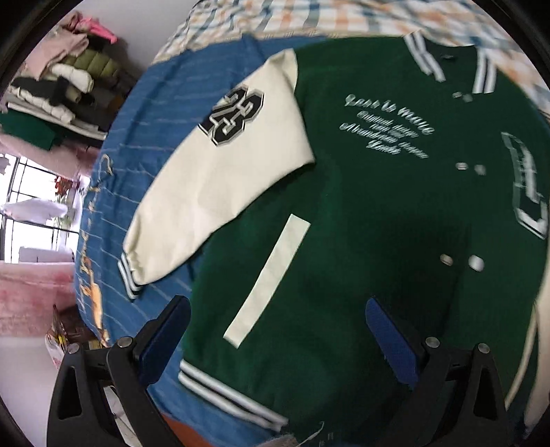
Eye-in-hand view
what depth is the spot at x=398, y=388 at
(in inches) I'd say 5.7 in.
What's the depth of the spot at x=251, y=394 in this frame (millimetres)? The depth is 195 mm.
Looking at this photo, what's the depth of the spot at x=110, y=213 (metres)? That's 0.393 m.
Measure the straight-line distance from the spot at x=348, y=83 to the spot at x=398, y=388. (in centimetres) It's about 38.7 cm.
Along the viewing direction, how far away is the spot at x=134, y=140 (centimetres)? Estimated at 41.2 cm.
